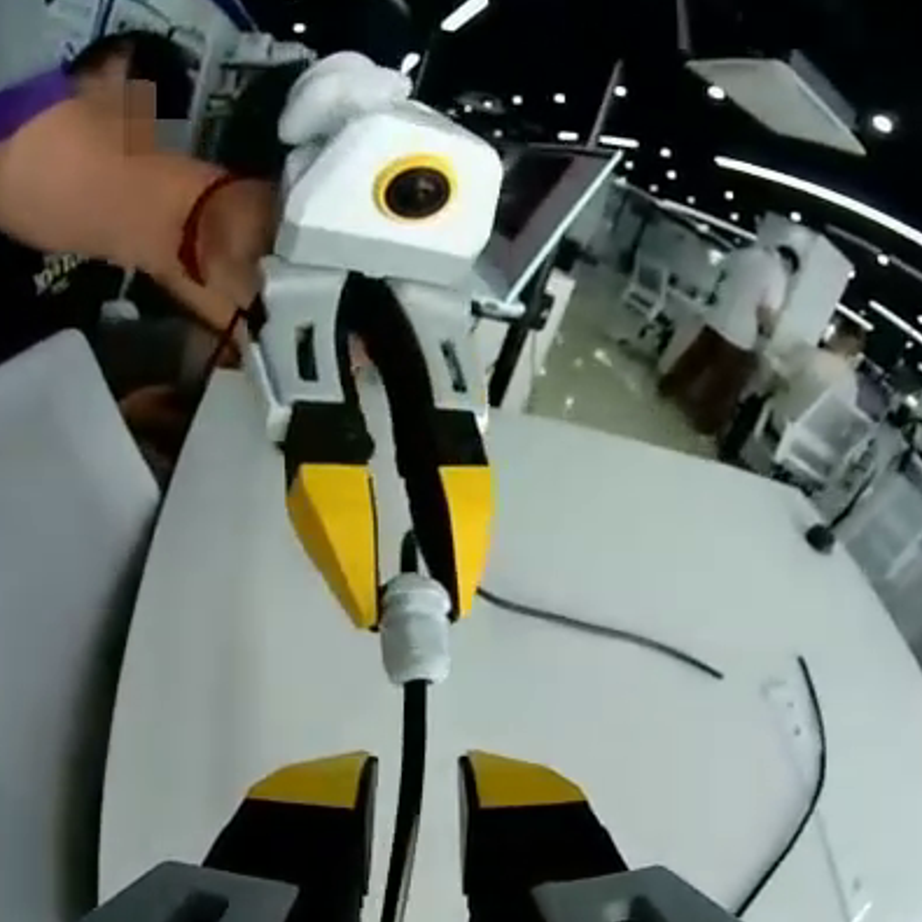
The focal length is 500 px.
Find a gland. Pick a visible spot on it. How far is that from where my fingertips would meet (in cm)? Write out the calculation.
Where the fingertips would meet: pixel (414, 744), depth ≈ 12.5 cm
Gland: pixel (418, 624), depth ≈ 12.8 cm
Forward = object depth − fingertip depth = 12.8 − 12.5 = 0.3 cm
Right of the fingertips ≈ 0.1 cm
Down from the fingertips ≈ -3.4 cm
Distance = √(forward² + right² + down²) = √(0.3² + 0.1² + (-3.4)²) = 3.4 cm
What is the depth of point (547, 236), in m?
0.51
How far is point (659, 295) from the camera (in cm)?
374.7
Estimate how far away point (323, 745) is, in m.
0.28
